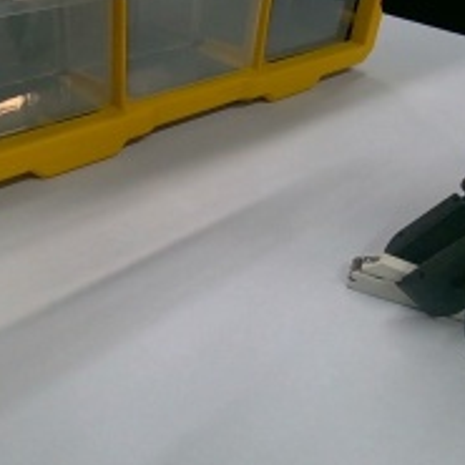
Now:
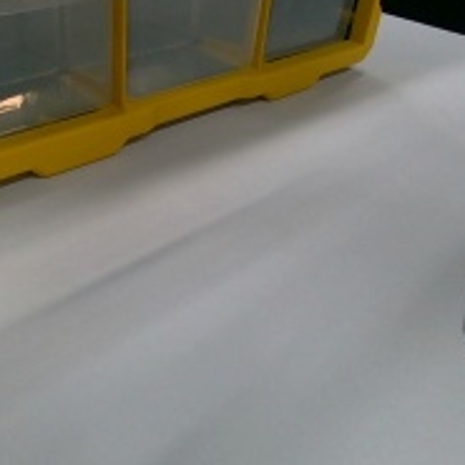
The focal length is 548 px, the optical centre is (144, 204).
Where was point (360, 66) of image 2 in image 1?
[361, 67]
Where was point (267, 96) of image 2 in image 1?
[268, 97]
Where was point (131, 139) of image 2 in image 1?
[132, 140]
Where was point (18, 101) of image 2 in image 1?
[19, 102]
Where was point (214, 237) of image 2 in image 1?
[214, 238]
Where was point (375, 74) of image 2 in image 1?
[376, 74]
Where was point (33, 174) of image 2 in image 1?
[33, 175]
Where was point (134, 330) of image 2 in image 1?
[133, 331]
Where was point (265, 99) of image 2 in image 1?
[266, 99]
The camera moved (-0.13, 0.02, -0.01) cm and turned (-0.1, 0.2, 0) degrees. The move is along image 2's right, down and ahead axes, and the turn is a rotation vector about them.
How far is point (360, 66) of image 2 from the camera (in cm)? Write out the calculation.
Match in image 1: (361, 67)
Lens distortion: small
Corrected for the turn = (361, 67) rotated by (0.1, -0.2, 0) degrees = (359, 66)
Shift in x = 359 - 360 = -1 px, too small to triangulate
Estimated depth ≈ 47.9 cm
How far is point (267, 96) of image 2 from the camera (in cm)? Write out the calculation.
Match in image 1: (268, 97)
Lens distortion: small
Corrected for the turn = (268, 97) rotated by (0.1, -0.2, 0) degrees = (266, 96)
Shift in x = 266 - 267 = -1 px, too small to triangulate
Estimated depth ≈ 40.1 cm
